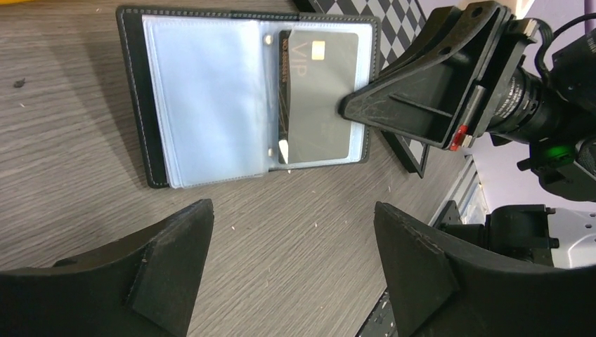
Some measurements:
Which way, left or right, should the black cover seen at [129, 13] be pushed, as seen from the camera, to bring it to the middle of the picture?
=> right
Suppose the image is mirrored across its vertical midline. Is the black cover seen at [129, 13] then right or left of centre?
=> right
